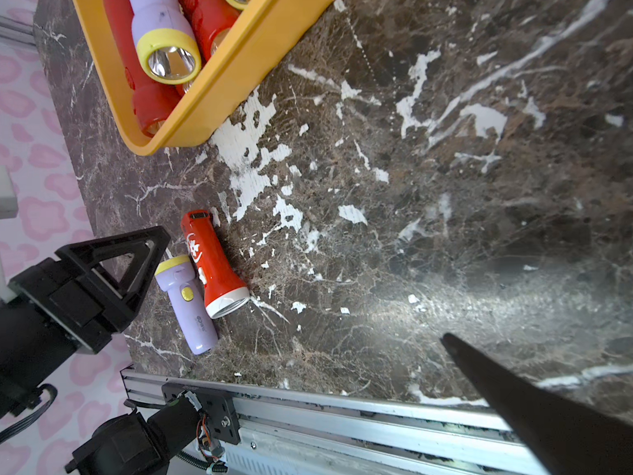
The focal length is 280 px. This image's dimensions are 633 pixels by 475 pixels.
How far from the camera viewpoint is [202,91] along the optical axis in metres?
0.244

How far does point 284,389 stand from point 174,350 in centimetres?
26.9

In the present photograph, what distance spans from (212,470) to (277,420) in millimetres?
269

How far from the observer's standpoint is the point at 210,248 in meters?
0.326

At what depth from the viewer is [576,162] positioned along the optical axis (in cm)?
16.9

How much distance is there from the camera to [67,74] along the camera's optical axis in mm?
543

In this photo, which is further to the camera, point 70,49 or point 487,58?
point 70,49

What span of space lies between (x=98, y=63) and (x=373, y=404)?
435 millimetres

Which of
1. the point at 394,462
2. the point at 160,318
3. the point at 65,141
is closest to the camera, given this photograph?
the point at 394,462

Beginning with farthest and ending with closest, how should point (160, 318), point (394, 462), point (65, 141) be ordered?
1. point (65, 141)
2. point (160, 318)
3. point (394, 462)

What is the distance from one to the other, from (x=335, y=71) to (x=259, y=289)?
213 mm

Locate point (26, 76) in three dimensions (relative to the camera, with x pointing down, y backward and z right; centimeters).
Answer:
(-33.7, -61.6, -65.4)

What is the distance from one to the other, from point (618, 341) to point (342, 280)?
169 millimetres

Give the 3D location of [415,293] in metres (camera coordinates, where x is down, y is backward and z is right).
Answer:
(0.038, -0.205, 0.073)

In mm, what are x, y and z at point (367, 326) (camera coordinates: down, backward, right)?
(71, -236, 44)

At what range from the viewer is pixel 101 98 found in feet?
1.564

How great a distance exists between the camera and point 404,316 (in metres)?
0.218

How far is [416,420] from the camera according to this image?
0.238 metres

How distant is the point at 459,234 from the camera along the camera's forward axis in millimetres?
193

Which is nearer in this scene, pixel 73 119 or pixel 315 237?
pixel 315 237

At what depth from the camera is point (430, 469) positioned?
0.234 m

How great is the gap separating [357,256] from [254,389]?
0.204 m

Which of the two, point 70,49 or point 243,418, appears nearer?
point 243,418
